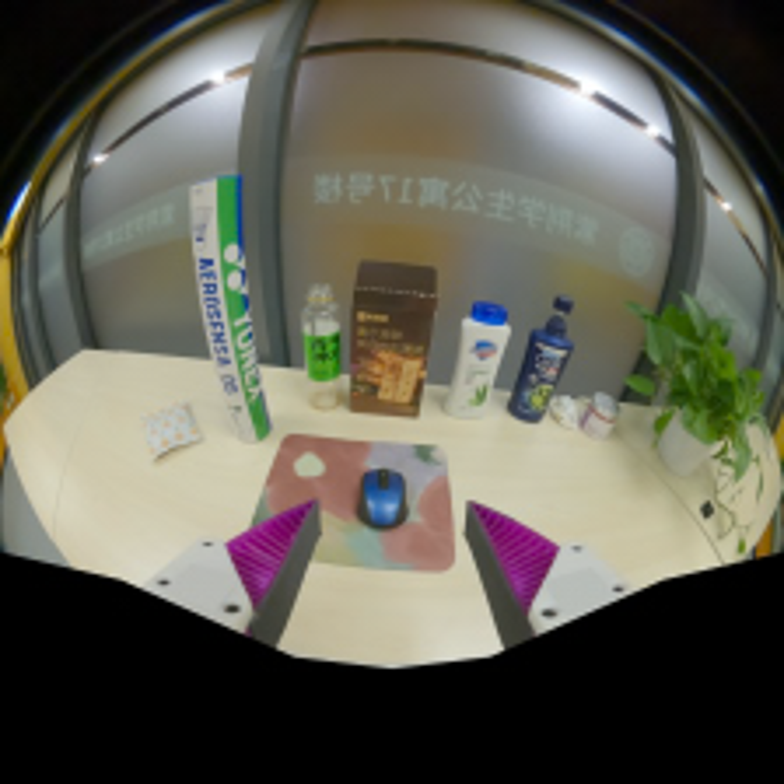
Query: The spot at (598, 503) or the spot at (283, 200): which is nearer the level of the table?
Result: The spot at (598, 503)
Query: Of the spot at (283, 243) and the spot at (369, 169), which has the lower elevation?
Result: The spot at (283, 243)
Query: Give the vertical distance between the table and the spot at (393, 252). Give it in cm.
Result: Roughly 23.2 cm
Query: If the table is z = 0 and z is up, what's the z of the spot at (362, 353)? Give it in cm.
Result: Roughly 11.9 cm
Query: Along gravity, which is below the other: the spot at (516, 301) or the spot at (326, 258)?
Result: The spot at (516, 301)
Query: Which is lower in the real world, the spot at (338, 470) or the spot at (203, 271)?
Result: The spot at (338, 470)
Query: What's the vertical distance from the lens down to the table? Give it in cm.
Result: Roughly 35.0 cm
